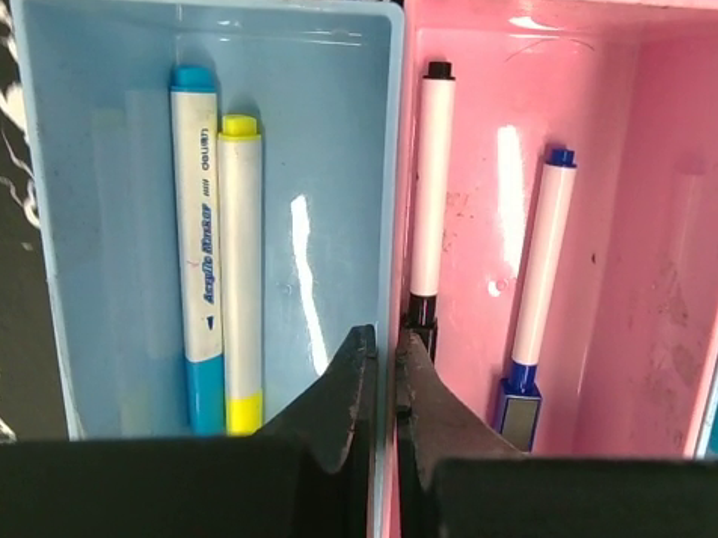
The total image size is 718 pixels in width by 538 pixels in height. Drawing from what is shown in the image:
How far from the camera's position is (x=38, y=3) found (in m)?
0.126

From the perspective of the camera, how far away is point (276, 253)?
193 millimetres

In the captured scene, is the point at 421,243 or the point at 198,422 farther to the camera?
the point at 198,422

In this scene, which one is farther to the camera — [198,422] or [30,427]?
[30,427]

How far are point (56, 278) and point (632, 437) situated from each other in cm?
15.7

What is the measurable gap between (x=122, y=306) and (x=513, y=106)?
0.411 ft

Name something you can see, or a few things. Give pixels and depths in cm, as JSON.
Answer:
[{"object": "blue-and-white marker", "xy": [195, 246], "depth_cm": 18.3}, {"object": "yellow marker", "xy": [240, 276], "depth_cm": 18.9}, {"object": "black-capped pen", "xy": [430, 186], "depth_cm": 17.2}, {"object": "pink bin", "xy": [667, 201], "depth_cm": 14.8}, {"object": "light blue bin", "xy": [41, 201], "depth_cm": 13.5}, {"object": "blue-capped pen", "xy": [540, 276], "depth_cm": 18.1}]

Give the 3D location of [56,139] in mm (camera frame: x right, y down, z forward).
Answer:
(-68, -29, 136)

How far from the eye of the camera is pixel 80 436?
0.518ft

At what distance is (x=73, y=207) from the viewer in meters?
0.143

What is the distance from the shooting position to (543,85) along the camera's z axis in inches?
6.67

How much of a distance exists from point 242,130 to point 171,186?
2.7 cm

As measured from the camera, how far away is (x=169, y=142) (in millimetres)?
176

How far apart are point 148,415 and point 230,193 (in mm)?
71

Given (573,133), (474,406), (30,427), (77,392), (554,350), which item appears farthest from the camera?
(30,427)

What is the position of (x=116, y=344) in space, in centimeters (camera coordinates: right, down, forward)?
(-6.5, 2.0, 16.3)

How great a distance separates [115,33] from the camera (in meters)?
0.149

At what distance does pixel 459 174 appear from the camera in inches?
7.09
